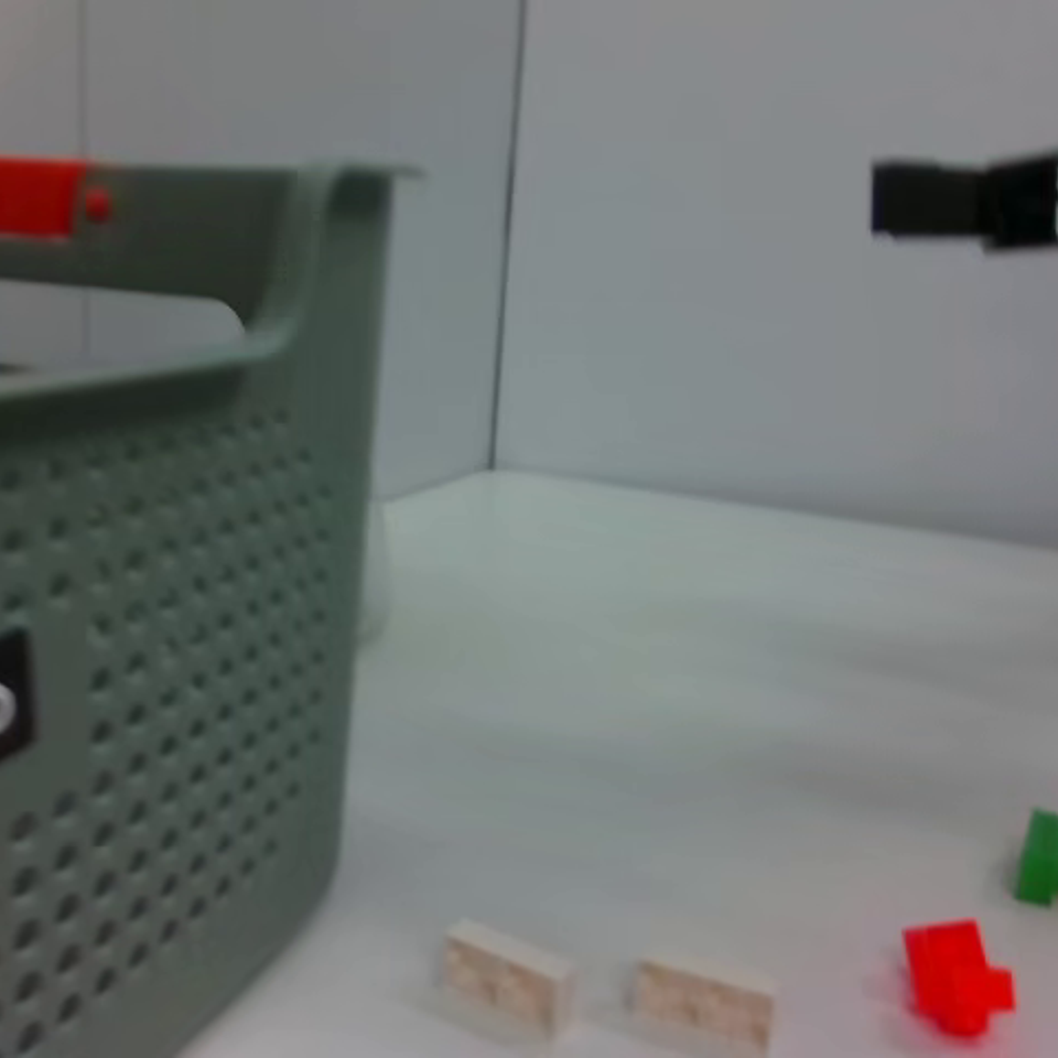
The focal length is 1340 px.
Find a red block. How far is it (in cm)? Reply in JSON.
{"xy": [957, 990], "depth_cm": 31.1}
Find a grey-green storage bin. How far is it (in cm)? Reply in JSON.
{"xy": [7, 629], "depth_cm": 21.9}
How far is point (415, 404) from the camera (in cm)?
82.7
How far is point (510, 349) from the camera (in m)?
0.902
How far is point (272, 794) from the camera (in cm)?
30.5
